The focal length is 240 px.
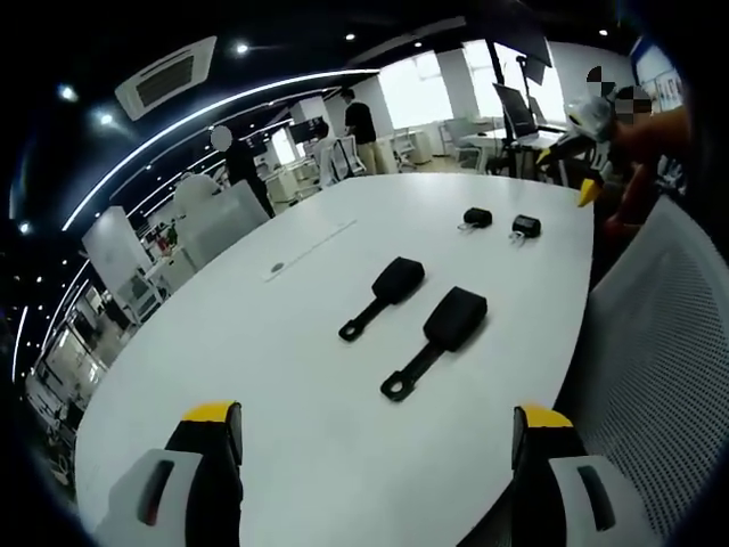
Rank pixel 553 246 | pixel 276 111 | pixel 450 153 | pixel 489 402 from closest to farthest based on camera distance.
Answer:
pixel 489 402
pixel 553 246
pixel 450 153
pixel 276 111

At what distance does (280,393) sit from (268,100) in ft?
20.248

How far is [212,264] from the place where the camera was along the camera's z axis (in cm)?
84.0

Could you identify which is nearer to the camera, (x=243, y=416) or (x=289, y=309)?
(x=243, y=416)

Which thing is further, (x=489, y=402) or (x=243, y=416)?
(x=243, y=416)

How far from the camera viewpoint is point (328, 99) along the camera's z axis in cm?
470.0

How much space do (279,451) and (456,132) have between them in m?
2.758

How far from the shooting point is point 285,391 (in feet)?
0.914

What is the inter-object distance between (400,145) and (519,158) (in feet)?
11.524

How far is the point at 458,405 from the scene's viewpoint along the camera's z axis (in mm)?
208

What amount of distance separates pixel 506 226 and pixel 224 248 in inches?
45.53

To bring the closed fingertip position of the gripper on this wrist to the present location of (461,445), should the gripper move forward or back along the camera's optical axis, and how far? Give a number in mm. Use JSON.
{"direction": "forward", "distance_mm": 61}

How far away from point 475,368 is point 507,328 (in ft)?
0.218

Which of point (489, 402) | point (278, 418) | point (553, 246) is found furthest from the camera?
point (553, 246)

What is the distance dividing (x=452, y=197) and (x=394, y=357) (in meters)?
0.500

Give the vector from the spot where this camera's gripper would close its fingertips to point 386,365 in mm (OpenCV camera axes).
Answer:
(7, 27, 156)

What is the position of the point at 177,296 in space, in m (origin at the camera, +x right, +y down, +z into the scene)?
(-0.814, 0.023, 0.735)

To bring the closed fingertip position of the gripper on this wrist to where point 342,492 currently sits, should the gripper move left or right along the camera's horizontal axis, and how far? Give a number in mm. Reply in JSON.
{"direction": "left", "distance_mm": 36}

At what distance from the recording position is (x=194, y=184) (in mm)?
2003

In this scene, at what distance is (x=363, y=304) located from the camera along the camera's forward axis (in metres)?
0.366

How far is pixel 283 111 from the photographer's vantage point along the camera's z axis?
4662 mm

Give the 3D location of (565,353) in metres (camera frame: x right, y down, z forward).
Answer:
(0.207, 0.069, 0.200)

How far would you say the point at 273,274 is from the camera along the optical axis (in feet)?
1.807

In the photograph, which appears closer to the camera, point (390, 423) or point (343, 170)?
point (390, 423)

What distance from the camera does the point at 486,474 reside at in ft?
0.480

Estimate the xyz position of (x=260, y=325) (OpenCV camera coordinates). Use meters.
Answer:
(-0.215, 0.063, 0.406)

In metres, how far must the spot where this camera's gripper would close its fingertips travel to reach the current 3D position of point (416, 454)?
0.117
